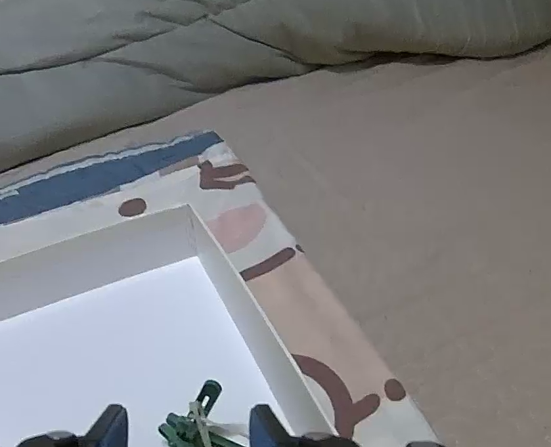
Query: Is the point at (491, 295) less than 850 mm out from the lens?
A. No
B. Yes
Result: B. Yes
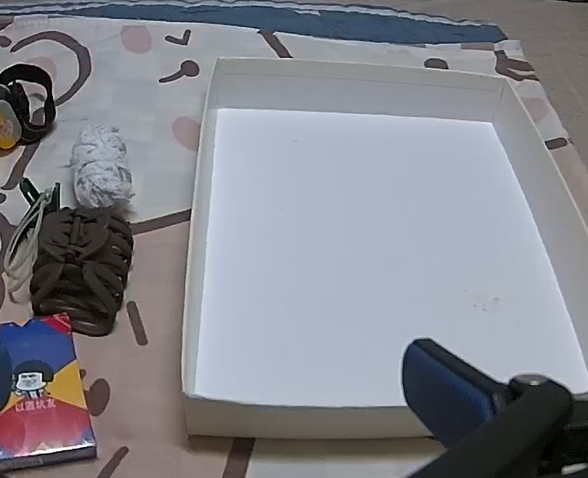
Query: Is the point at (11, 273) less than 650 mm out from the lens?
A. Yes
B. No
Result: A. Yes
